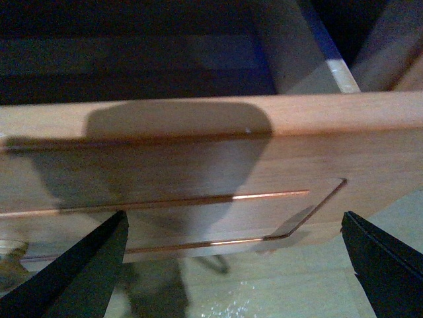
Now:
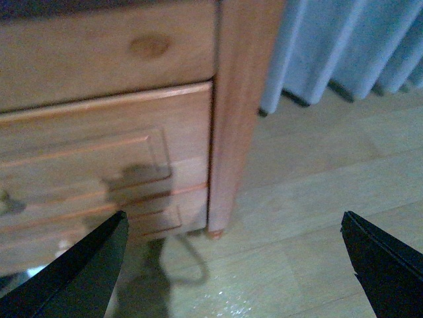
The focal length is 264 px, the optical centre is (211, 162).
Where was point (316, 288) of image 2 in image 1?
out of view
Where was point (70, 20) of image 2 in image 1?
out of view
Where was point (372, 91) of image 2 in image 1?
out of view
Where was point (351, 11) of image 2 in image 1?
out of view
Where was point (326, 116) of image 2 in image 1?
hidden
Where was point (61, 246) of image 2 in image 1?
hidden
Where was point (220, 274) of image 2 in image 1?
[269, 297]
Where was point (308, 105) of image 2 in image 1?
hidden
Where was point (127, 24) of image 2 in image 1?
out of view
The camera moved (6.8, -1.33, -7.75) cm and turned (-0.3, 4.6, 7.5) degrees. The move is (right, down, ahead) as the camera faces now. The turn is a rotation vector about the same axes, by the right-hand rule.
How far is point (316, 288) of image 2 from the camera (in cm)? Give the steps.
In image 1: out of view, so can't triangulate
Estimated depth: about 49.0 cm
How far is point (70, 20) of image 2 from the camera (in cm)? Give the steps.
In image 1: out of view, so can't triangulate
Estimated depth: about 12.7 cm
